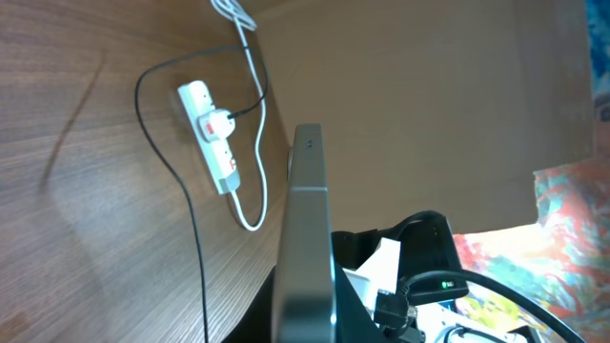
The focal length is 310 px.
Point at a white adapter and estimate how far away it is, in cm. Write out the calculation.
Position in the image: (213, 125)
Edge pixels: (196, 81), (238, 187)
Size in the image = sqrt((238 - 196)^2 + (187 - 81)^2) = 114 px
Physical size: about 20.4 cm
Depth = focal length * physical size / size in the image = 310 * 20.4 / 114 = 55.5 cm
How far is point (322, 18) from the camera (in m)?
0.839
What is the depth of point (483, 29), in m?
0.740
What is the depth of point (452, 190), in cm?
88.8
